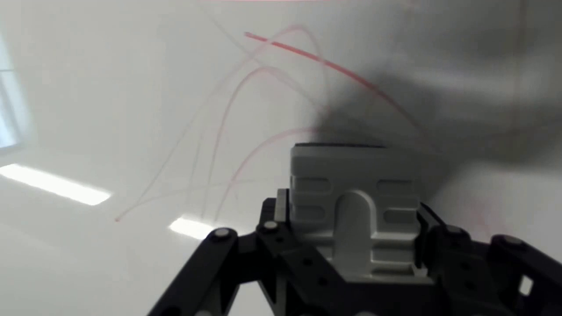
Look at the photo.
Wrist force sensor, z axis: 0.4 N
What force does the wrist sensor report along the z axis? The wrist sensor reports 0.4 N along the z axis.
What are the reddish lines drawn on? The reddish lines are on a shiny white surface.
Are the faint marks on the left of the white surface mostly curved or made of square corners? They are mostly curved lines.
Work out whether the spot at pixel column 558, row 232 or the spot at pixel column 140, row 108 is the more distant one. The spot at pixel column 140, row 108 is the farther one.
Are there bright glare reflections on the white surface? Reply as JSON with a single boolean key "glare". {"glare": true}
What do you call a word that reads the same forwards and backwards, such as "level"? It is called a palindrome.
